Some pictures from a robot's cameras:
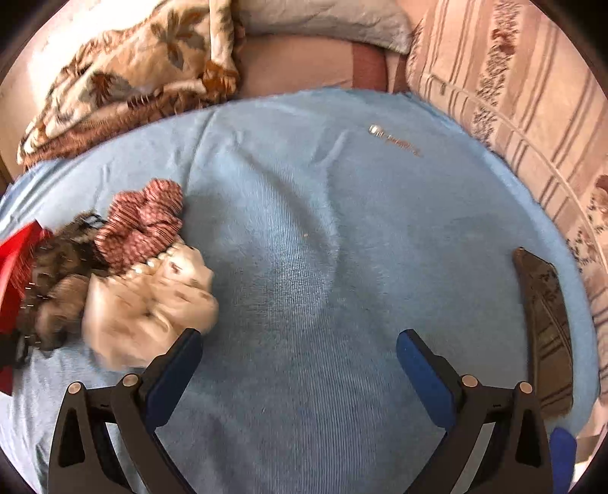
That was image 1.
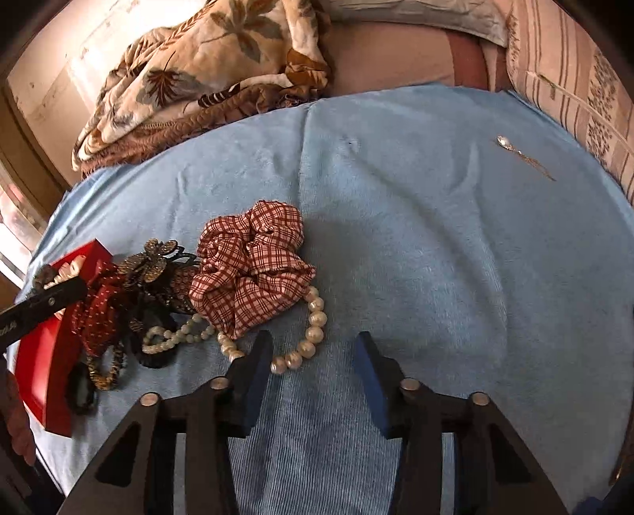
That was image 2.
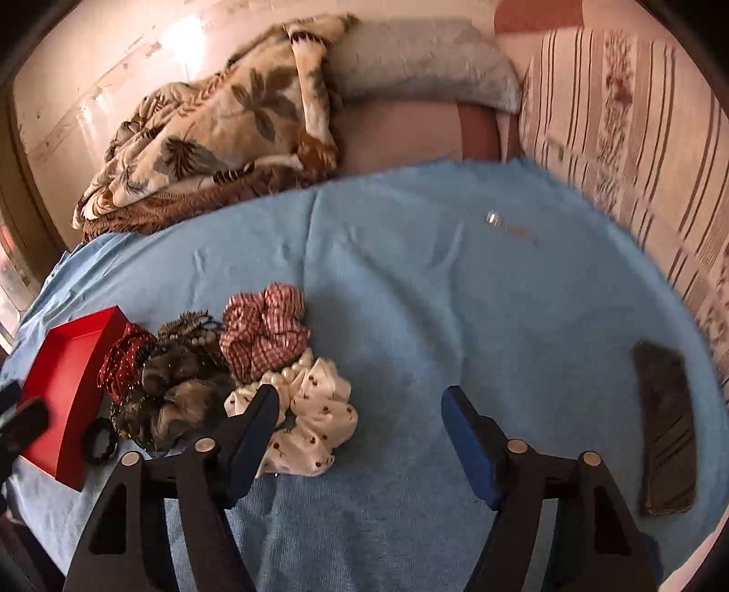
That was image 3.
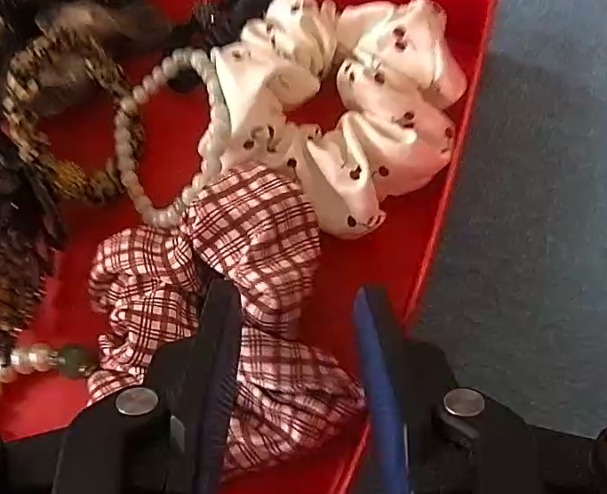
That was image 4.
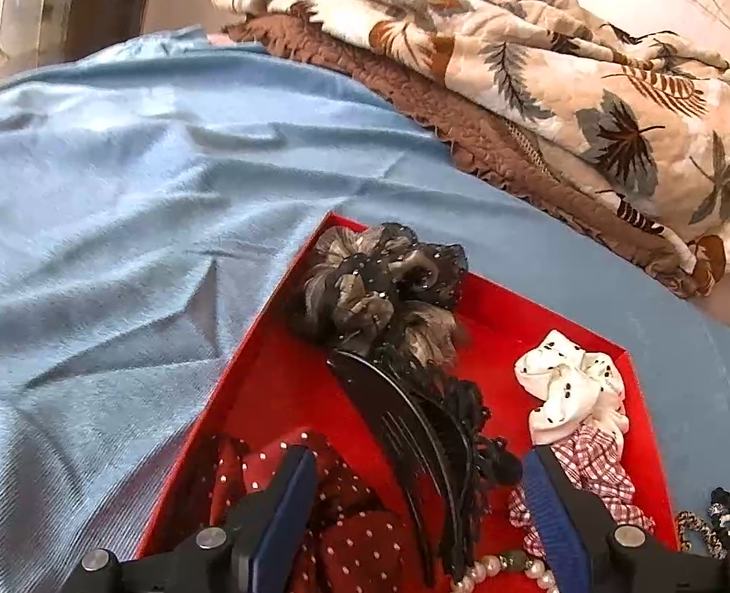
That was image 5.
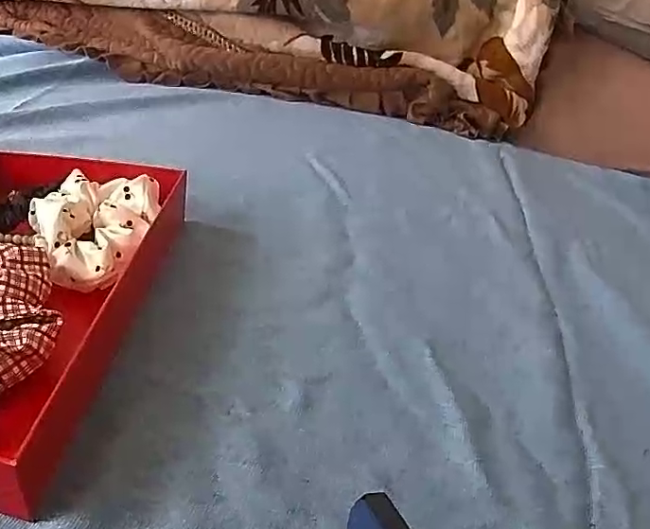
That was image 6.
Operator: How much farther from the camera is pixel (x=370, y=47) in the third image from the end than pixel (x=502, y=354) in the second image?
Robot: 6.5 cm
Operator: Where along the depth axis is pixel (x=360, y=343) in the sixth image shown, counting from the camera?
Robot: 29.8 cm
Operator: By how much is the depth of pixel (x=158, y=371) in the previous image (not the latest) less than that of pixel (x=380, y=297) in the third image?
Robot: 7.6 cm
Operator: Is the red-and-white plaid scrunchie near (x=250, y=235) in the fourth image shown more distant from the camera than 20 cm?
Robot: no
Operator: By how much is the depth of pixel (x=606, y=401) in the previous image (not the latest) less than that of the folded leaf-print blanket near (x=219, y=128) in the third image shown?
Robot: 14.8 cm
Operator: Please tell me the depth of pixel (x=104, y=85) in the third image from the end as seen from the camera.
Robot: 18.7 cm
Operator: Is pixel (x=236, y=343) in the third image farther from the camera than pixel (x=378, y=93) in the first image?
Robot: no
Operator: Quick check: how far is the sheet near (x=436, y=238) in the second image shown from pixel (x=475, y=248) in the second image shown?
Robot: 2.9 cm
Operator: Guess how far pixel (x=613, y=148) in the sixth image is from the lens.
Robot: 64.4 cm
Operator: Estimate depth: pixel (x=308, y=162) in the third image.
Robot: 45.7 cm
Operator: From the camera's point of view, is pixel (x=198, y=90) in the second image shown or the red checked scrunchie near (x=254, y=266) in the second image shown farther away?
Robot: pixel (x=198, y=90) in the second image shown
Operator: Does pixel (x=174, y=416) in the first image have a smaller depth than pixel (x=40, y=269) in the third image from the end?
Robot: yes
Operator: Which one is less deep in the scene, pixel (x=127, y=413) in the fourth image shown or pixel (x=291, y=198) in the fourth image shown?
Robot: pixel (x=127, y=413) in the fourth image shown
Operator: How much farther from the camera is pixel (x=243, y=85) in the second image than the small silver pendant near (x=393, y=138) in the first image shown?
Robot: 5.9 cm
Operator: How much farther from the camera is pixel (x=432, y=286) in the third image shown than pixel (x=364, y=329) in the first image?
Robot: 12.1 cm
